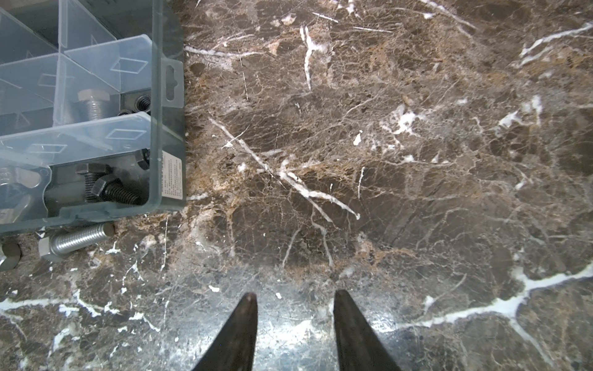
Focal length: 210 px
Q: Is the bolt at <56, 246> right of the claw?
[A] No
[B] Yes
A: A
Q: gripper needs to line up with the silver screw at <95, 98>. which way should it move sideways, left or right?
[A] right
[B] left
A: B
Q: Is 50 millimetres of forward travel too little to carry the fingertips to the point where they line up with the bolt at <56, 246>?
[A] No
[B] Yes
A: B
Q: Can you tell me whether the gripper should move up or down in the image to get away from the silver screw at <95, 98>?
[A] down
[B] up
A: A
Q: vertically in the picture, does the bolt at <56, 246> go down or up to reach the silver screw at <95, 98>?
[A] down
[B] up
A: B
